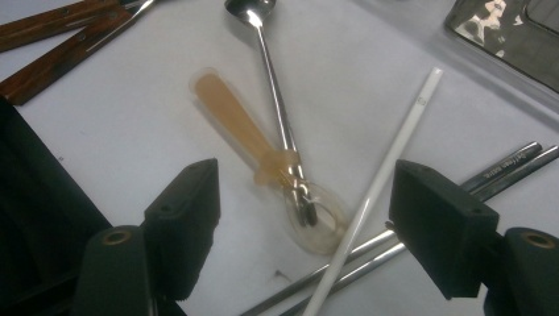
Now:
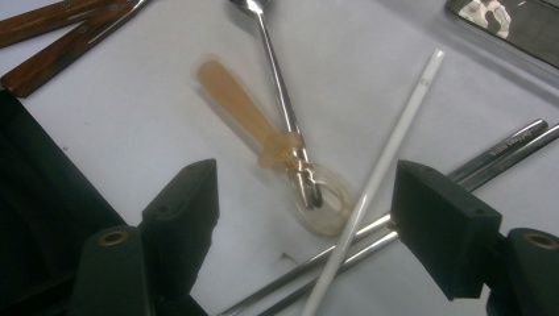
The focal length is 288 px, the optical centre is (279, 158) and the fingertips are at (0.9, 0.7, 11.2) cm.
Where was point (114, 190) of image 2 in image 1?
[108, 201]
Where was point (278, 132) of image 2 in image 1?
[274, 149]
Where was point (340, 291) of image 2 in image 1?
[333, 310]
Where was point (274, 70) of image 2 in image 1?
[272, 85]
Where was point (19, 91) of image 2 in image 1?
[15, 99]
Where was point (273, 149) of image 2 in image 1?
[269, 166]
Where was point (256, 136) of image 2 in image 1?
[252, 152]
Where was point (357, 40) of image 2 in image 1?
[356, 55]
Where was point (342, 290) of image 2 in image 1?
[336, 309]
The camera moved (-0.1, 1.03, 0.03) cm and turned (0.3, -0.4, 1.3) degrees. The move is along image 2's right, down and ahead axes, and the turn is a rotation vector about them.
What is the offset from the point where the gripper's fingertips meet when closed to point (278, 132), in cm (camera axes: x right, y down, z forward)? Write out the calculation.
Same point in image 1: (274, 149)
Lens distortion: small
Without the rotation = (274, 149) rotated by (-0.3, 0.4, -1.3) degrees = (276, 151)
Disparity in y = 151 - 132 = 19 px
Pixels from centre = 151 - 158 = -7 px
Depth = (focal length · move down - pixels from centre · move ahead) / disparity = (288 · 1.03 - (-7) · 0.03) / 19 = (296.64 - (-0.21)) / 19 = 296.85 / 19 = 15.6 cm
Right of the camera = (x - centre x) · depth / focal length = (278 - 279) · 15.6 / 288 = -0.1 cm
Down from the camera = (y - centre y) · depth / focal length = (132 - 158) · 15.6 / 288 = -1.4 cm
From the fingertips = (right, down, depth) - fingertips = (-0.1, -1.4, 15.6) - (0.9, 0.7, 11.2) = (-1.0, -2.1, 4.4) cm
Would closing now pinch that exact spot? no
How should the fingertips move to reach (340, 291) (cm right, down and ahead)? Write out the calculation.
Same point in image 1: (333, 310)
Lens distortion: small
Without the rotation = (333, 310) rotated by (-0.3, 0.4, -1.3) degrees = (339, 311)
Disparity in y = 311 - 291 = 20 px
Pixels from centre = 311 - 158 = 153 px
Depth = (focal length · move down - pixels from centre · move ahead) / disparity = (288 · 1.03 - 153 · 0.03) / 20 = (296.64 - 4.59) / 20 = 292.05 / 20 = 14.6 cm
Right of the camera = (x - centre x) · depth / focal length = (340 - 279) · 14.6 / 288 = 3.1 cm
Down from the camera = (y - centre y) · depth / focal length = (291 - 158) · 14.6 / 288 = 6.7 cm
From the fingertips = (right, down, depth) - fingertips = (3.1, 6.7, 14.6) - (0.9, 0.7, 11.2) = (2.2, 6.0, 3.4) cm
Would closing now pinch that exact spot? no
